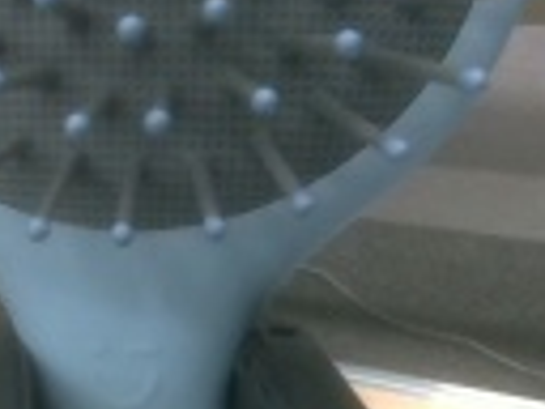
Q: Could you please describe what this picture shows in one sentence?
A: A close-up, slightly blurry view shows a light blue hairbrush with ball-tipped bristles on a dark pad, with dark gripper parts at the bottom edge and a thin pale cord in the background.
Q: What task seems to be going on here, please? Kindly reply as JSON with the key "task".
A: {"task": "gripping or handling a hairbrush"}
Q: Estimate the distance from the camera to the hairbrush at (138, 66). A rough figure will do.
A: Roughly 0.09 m
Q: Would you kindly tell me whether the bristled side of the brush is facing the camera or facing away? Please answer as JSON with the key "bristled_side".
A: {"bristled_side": "facing the camera"}
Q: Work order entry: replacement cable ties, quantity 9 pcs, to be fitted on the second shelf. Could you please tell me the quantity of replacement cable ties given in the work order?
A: The work order lists 9 pcs of replacement cable ties.
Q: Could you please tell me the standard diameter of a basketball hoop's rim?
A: A standard basketball rim has an inside diameter of 18 inches, or about 46 centimetres.
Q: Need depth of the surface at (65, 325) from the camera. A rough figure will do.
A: Roughly 0.09 m
